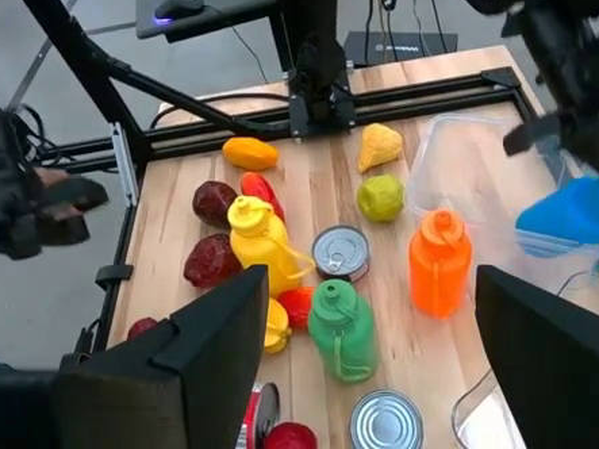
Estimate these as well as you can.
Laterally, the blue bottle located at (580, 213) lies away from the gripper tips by 256 mm to the right.
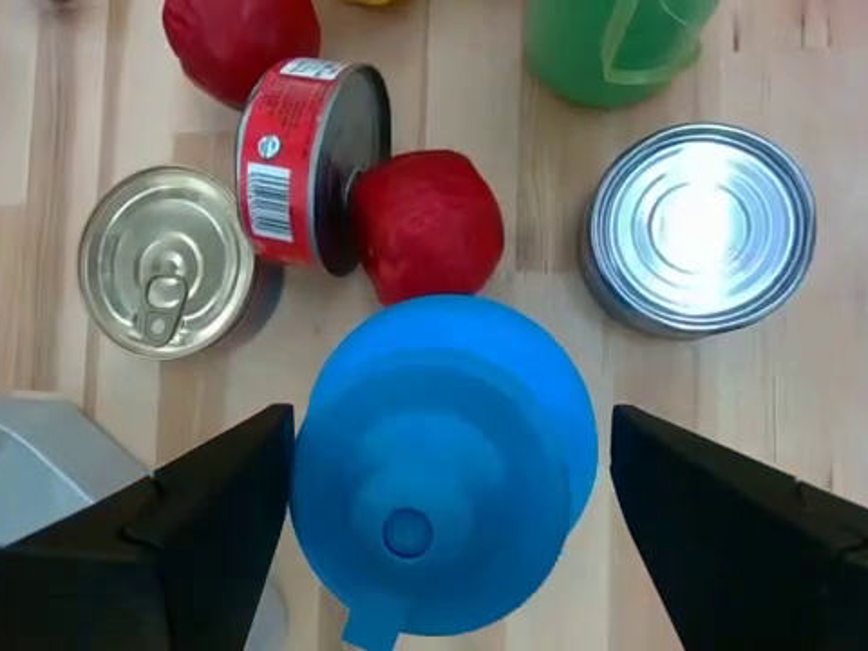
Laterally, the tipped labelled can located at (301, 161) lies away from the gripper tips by 44 mm to the left.
